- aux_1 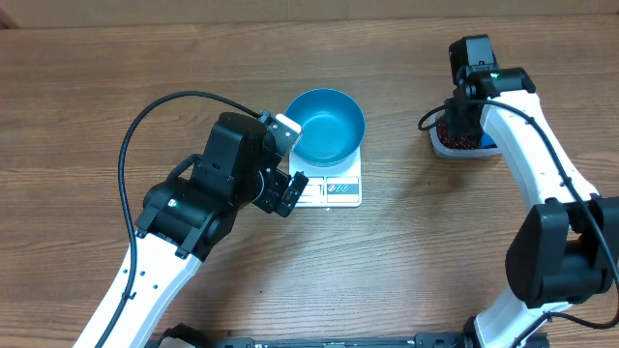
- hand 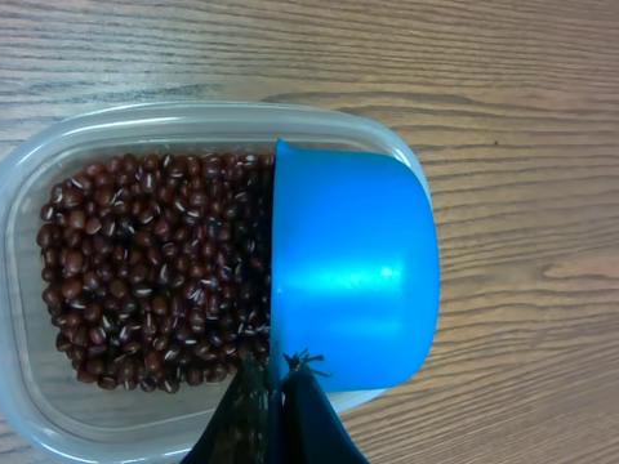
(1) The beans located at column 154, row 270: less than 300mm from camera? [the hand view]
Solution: yes
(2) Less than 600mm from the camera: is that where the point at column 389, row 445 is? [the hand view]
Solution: yes
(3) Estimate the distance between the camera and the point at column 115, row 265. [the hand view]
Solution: approximately 149mm
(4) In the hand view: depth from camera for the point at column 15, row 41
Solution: approximately 166mm
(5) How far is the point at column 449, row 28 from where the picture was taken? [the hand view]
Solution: approximately 257mm
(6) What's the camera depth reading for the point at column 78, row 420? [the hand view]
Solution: approximately 191mm
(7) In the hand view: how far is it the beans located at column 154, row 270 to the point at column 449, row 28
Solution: approximately 224mm
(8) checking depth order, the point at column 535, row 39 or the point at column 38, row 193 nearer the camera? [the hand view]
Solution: the point at column 38, row 193
